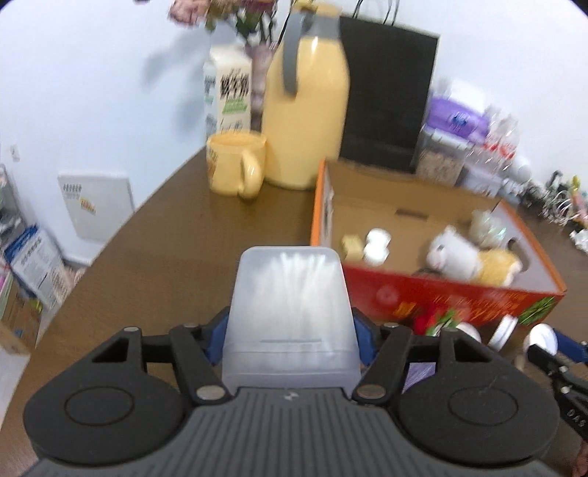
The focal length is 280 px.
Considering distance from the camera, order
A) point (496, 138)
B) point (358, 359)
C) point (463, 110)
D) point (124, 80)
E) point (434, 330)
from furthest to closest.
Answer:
point (124, 80) → point (496, 138) → point (463, 110) → point (434, 330) → point (358, 359)

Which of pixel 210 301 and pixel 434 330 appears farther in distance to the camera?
pixel 210 301

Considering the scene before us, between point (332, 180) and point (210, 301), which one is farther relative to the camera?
point (332, 180)

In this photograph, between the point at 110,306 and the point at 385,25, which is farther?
the point at 385,25

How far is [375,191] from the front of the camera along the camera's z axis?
41.1 centimetres

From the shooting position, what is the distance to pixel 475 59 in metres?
0.44

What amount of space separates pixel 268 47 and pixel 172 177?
0.31m

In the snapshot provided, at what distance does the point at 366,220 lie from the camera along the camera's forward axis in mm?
398

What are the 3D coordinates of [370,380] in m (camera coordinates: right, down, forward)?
(0.021, 0.036, 0.065)

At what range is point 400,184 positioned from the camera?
398mm

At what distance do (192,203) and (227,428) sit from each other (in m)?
0.39

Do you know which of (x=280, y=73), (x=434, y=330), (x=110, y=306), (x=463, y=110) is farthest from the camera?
(x=463, y=110)

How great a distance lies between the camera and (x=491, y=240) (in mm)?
341

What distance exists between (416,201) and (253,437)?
1.431 feet

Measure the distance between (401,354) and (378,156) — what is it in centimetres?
53.6

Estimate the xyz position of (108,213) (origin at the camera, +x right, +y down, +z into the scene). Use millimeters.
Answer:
(-700, -120, 878)

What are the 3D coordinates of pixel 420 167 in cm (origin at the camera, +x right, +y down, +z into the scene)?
(27.9, -16.9, 53.3)

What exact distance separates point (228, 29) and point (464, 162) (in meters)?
0.65

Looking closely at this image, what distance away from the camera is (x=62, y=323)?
208 mm

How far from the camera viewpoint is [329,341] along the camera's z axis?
113mm

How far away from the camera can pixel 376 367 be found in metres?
0.07

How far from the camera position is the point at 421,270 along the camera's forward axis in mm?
314

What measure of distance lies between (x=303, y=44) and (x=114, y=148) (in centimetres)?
71.7
